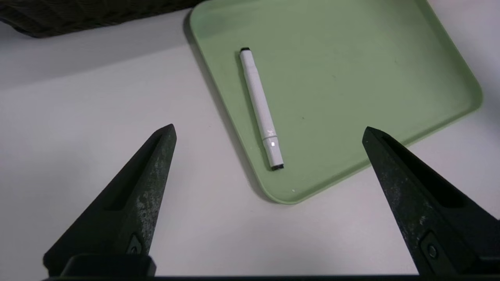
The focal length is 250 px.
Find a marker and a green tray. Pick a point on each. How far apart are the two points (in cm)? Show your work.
Marker: pixel (259, 102), depth: about 29.0 cm
Green tray: pixel (361, 65), depth: about 35.6 cm
Difference in the image plane: about 16.1 cm
Depth difference = 35.6 - 29.0 = 6.6 cm
Distance = sqrt(difference in the image plane^2 + depth difference^2) = sqrt(16.1^2 + 6.6^2) = 17.4 cm
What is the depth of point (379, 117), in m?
0.34
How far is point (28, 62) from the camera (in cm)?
26.4
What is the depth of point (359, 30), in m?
0.37
